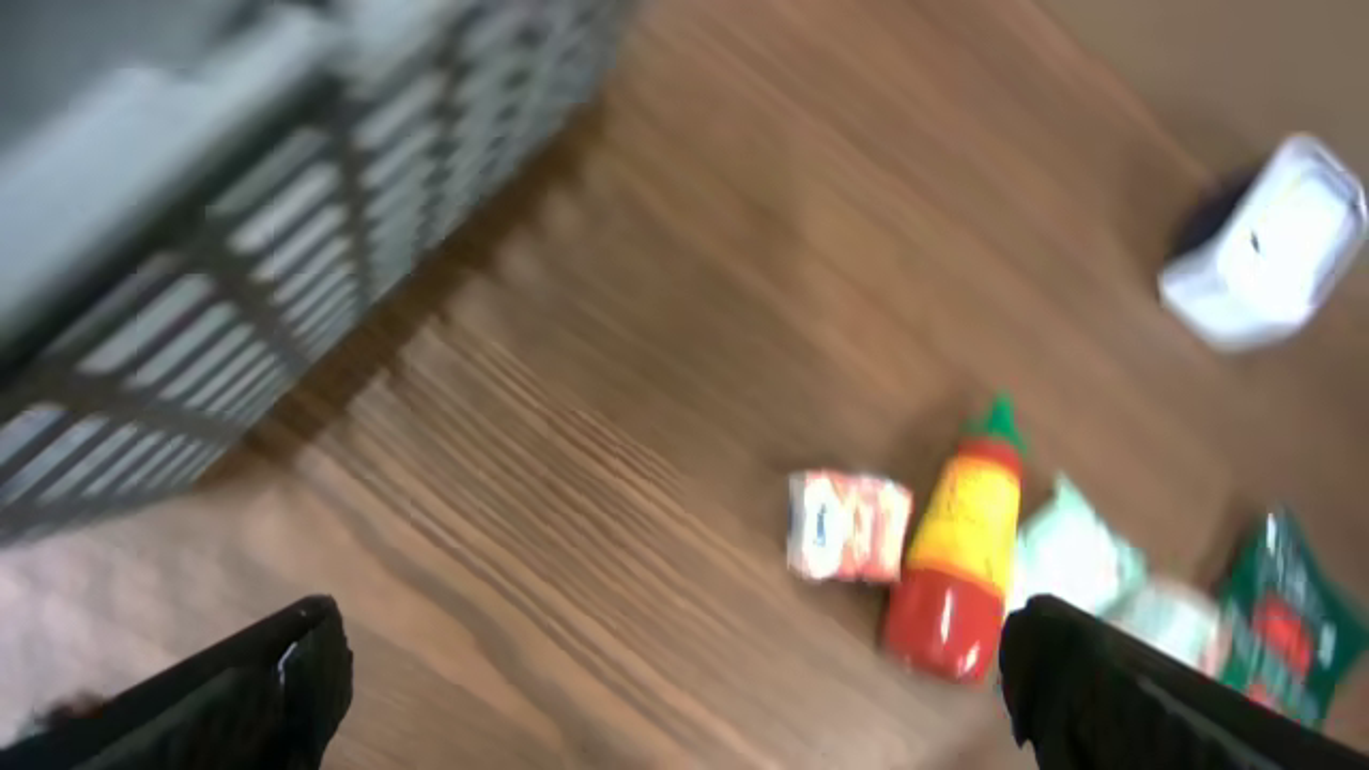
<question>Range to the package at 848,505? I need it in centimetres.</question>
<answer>39.1</answer>
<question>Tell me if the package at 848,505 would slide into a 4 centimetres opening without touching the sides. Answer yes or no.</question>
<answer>no</answer>
